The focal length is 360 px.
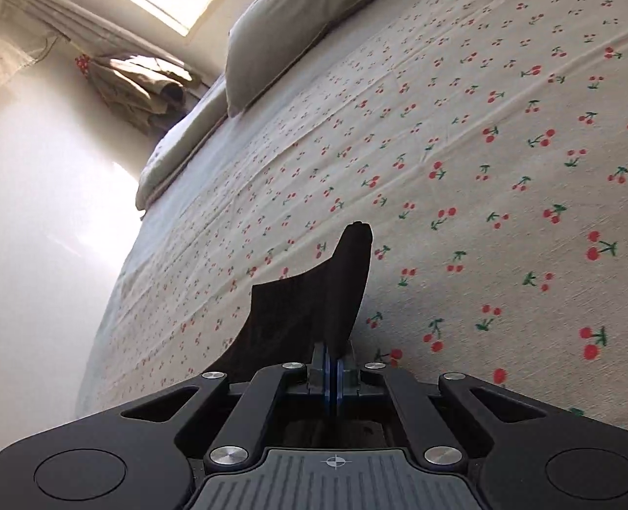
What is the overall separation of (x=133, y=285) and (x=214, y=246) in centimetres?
49.3

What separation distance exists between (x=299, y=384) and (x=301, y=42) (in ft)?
2.706

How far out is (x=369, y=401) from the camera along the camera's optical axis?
88 mm

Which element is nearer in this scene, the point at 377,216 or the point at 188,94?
the point at 377,216

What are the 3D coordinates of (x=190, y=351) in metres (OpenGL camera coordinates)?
(-0.140, -0.107, -0.384)

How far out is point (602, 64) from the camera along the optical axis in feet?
0.499

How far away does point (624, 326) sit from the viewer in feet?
0.321

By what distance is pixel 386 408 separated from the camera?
3.26 inches

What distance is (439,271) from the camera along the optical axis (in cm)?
18.5

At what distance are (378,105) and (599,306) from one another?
0.974ft

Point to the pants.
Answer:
[307,309]

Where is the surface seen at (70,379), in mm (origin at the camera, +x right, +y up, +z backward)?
(-1129, -554, -1334)

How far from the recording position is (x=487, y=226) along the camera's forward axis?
0.573 feet

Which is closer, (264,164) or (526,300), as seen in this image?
(526,300)

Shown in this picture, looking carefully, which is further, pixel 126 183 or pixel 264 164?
pixel 126 183

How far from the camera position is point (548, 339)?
0.400ft

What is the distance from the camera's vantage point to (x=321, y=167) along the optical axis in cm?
36.9

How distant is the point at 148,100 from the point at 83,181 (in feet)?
2.166

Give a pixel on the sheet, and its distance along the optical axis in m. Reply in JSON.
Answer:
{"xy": [483, 167], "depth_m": 0.198}
